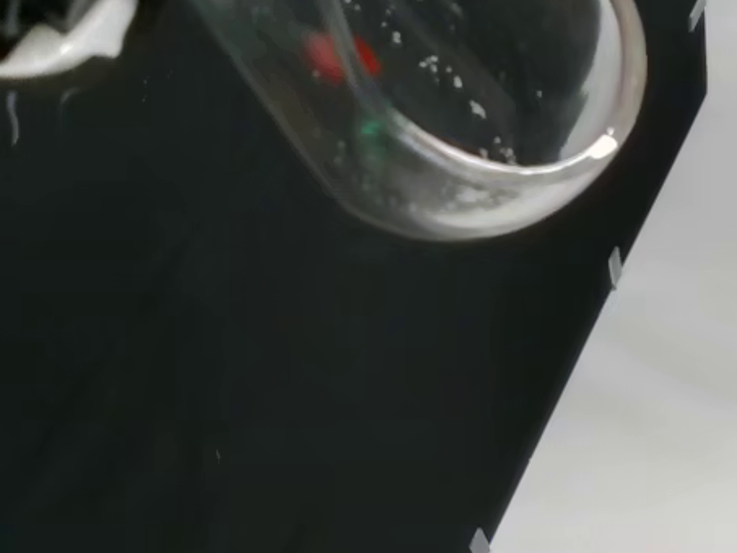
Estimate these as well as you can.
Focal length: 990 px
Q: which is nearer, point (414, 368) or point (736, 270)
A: Point (414, 368).
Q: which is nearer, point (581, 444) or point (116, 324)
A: Point (116, 324).
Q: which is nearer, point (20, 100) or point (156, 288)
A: Point (20, 100).
